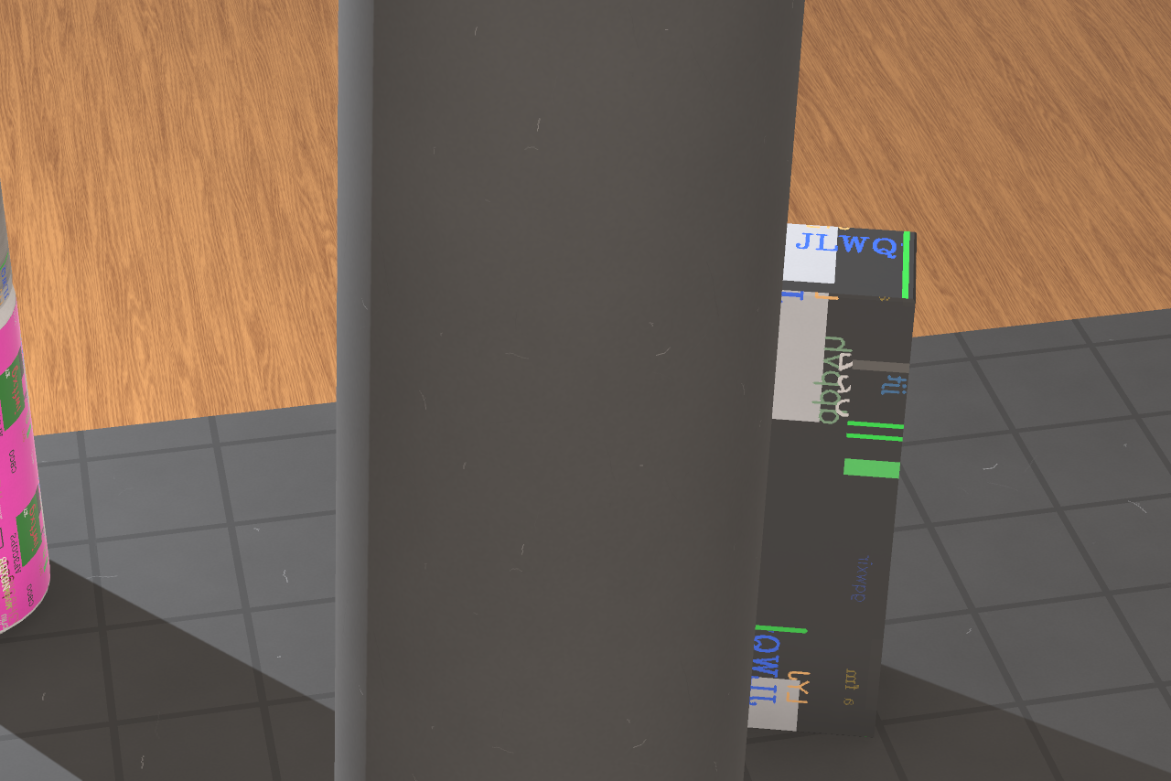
What distance separates point 327,495 from the camera?
(a) 1892 millimetres (b) 1005 millimetres (c) 3561 millimetres (d) 534 millimetres
(b) 1005 millimetres
So how far away from us is point 695,232 in this picture?
(a) 392 millimetres (b) 556 millimetres (c) 1116 millimetres (d) 788 millimetres
(a) 392 millimetres
closer one? point 825,610 / point 636,615
(a) point 636,615 (b) point 825,610
(a) point 636,615
Point 489,140 is how far from the camera?
(a) 383 millimetres (b) 251 millimetres (c) 165 millimetres
(a) 383 millimetres
Which is the far one, point 803,359 or point 648,210?
(a) point 803,359 (b) point 648,210
(a) point 803,359
Can you measure point 825,610 to point 803,359?
(a) 95 millimetres (b) 48 millimetres (c) 188 millimetres (d) 24 millimetres
(a) 95 millimetres
